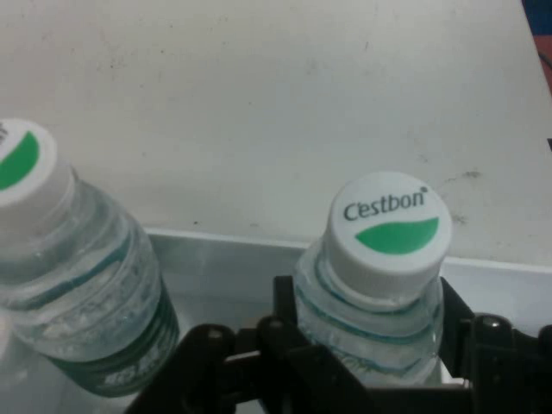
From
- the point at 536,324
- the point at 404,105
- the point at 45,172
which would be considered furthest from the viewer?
the point at 404,105

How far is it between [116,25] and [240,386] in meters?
0.396

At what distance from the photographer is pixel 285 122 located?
0.398 meters

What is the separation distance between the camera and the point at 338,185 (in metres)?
0.369

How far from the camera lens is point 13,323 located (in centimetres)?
17.6

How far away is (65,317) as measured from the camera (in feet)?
0.561

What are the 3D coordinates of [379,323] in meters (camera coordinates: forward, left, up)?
(0.147, -0.029, -0.033)

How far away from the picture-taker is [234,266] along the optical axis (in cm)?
28.0

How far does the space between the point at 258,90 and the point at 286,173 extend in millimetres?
83

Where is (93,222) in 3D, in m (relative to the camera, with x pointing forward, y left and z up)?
(0.157, 0.055, -0.005)

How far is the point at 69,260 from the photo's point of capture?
0.155m

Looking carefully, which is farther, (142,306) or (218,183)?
(218,183)

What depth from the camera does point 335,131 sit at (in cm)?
39.3

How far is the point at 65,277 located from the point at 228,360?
6.2 cm

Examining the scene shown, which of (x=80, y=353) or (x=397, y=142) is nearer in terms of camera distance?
(x=80, y=353)

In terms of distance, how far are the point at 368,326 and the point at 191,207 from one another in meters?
0.230

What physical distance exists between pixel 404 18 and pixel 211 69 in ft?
0.575

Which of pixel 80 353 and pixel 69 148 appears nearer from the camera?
pixel 80 353

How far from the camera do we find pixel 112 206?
0.171m

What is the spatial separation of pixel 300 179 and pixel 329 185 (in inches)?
0.84

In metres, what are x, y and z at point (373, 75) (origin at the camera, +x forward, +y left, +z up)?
(0.422, -0.078, 0.106)

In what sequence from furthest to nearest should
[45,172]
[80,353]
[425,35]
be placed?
[425,35] → [80,353] → [45,172]

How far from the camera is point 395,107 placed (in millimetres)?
406
